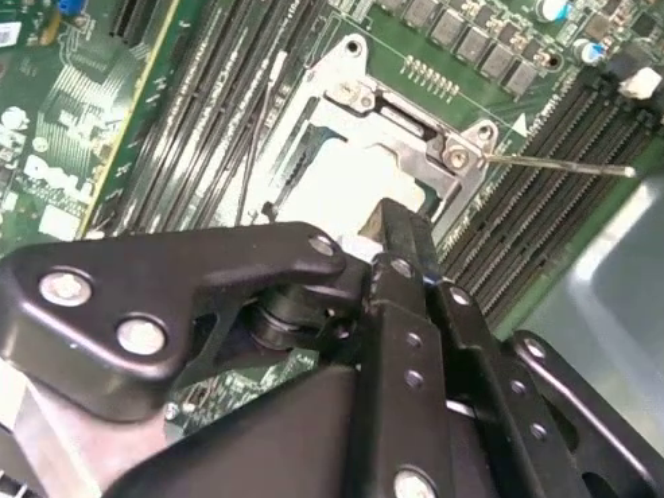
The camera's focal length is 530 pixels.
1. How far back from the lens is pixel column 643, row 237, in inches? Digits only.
7.6
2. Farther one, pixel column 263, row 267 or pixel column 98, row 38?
pixel column 98, row 38
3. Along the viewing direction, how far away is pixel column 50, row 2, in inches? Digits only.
6.6
